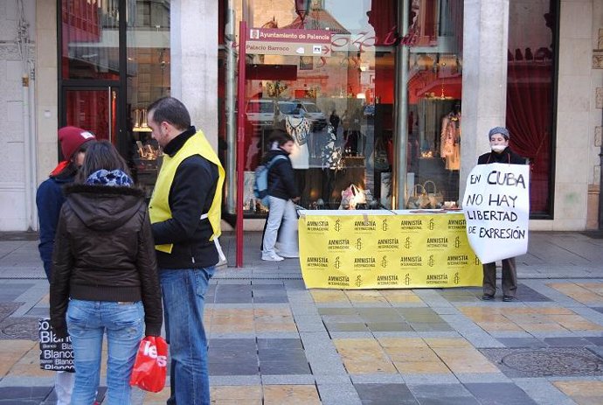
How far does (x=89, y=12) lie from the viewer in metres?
13.2

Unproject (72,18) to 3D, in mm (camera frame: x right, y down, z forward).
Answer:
(-3938, -3150, 13078)

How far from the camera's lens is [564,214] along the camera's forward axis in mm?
13555

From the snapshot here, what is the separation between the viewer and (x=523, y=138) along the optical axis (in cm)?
1361

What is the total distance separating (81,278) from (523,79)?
11.3m

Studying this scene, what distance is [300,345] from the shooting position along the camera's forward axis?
265 inches

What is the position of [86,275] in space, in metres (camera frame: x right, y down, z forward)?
(-1.10, 0.37, 3.91)

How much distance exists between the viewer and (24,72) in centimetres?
1279

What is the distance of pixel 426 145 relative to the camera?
13992 mm

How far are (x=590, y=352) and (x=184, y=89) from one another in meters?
6.03

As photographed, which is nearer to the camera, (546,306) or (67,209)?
(67,209)

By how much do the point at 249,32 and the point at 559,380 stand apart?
8.70 metres

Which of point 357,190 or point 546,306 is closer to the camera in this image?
point 546,306

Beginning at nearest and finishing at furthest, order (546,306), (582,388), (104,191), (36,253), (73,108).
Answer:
1. (104,191)
2. (582,388)
3. (546,306)
4. (36,253)
5. (73,108)

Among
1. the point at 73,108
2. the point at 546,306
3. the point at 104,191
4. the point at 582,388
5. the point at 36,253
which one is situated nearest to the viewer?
the point at 104,191

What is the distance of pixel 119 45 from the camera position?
13.1 meters

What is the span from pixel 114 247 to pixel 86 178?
15.7 inches

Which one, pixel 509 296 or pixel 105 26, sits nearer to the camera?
pixel 509 296

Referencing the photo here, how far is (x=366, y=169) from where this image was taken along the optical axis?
1398 cm

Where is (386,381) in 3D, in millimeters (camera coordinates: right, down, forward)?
(650, 1368, 5816)

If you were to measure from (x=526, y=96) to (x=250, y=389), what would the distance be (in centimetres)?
966

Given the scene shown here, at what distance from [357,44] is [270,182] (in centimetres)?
426

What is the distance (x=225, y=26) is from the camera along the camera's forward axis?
43.7ft
